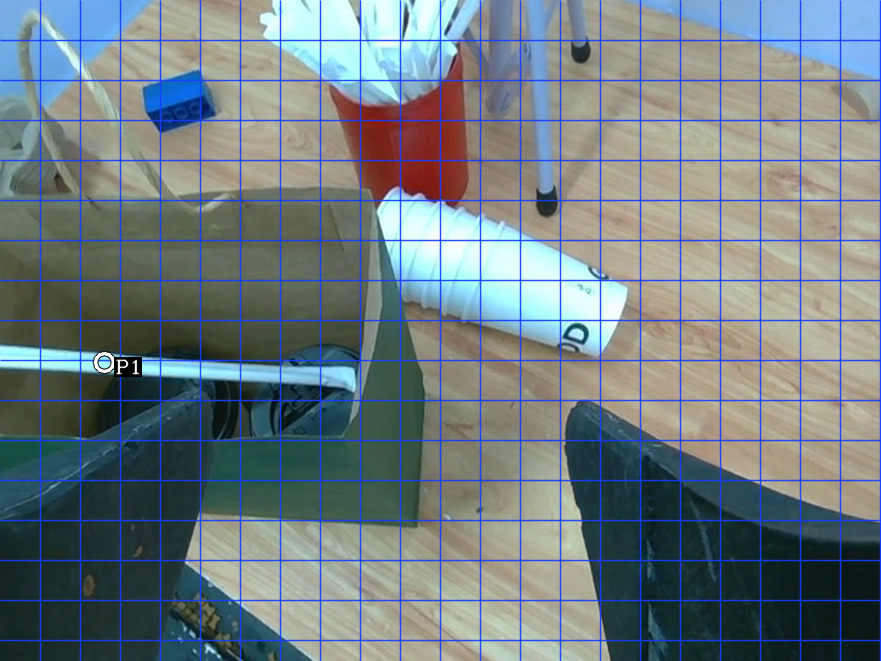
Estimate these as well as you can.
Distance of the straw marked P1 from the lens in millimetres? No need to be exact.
303
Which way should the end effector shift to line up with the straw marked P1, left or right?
left
